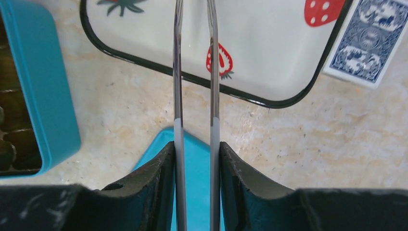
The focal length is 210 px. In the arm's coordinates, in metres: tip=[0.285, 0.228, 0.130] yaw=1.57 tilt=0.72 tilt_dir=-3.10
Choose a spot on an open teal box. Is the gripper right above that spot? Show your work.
Open teal box: at (43, 96)
Going straight down, the gripper lands at: (202, 119)
Gap right in the image ≈ -0.165 m
Gap up in the image ≈ 0.030 m
Image right, in the arm's axes = (cos(yaw), sin(yaw)) = (cos(1.57), sin(1.57)) = (0.001, 1.000)
Image up, in the arm's axes = (-sin(yaw), cos(yaw)) = (-1.000, 0.001)
Move = gap right × image right + gap up × image up = -0.165 × (0.001, 1.000) + 0.030 × (-1.000, 0.001) = (-0.030, -0.165) m
New position = tip + move = (0.285, 0.228) + (-0.030, -0.165) = (0.255, 0.063) m
Distance to move = √((-0.030)² + (-0.165)²) = 0.168 m
Lined up (within 0.02 m)? 0.168 ≥ 0.02, so no
